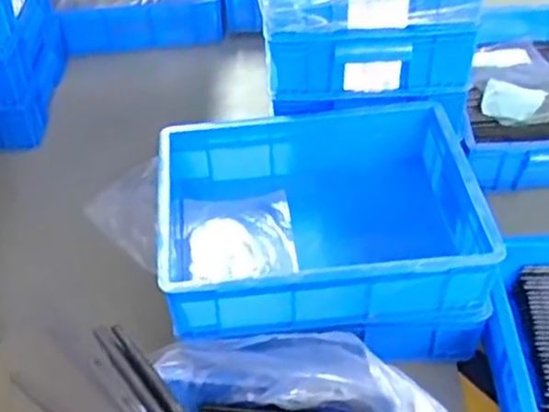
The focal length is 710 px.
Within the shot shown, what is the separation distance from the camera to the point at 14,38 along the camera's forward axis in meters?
1.223

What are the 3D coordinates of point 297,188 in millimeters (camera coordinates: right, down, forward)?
(35, -27, 1085)

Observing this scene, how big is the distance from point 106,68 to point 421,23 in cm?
79.3

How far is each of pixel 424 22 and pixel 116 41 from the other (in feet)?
2.565

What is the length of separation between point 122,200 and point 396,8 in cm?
50.2

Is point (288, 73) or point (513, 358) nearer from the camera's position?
point (513, 358)

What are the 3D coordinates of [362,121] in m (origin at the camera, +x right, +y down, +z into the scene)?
(0.133, -0.127, 1.085)

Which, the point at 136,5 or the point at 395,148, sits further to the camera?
the point at 136,5

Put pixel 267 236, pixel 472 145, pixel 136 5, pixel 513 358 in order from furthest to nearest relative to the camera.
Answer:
pixel 136 5 → pixel 472 145 → pixel 267 236 → pixel 513 358

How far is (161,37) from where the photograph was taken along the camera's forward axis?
158.3 centimetres

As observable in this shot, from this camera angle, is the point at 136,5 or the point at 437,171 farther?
the point at 136,5

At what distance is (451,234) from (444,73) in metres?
0.263

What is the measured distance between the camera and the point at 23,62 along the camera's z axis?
1.263 meters

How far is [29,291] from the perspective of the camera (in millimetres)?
1278

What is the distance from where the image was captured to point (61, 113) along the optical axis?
1.427 metres

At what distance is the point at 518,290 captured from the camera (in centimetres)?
101.5

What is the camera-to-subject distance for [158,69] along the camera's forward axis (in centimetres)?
157.6

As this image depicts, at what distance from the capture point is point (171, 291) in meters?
0.826

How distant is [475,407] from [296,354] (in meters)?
0.277

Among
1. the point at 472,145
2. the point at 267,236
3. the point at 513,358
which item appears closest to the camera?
the point at 513,358

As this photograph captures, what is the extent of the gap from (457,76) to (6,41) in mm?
750

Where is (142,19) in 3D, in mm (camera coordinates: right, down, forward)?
(-289, -406, 1547)

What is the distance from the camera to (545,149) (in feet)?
3.997
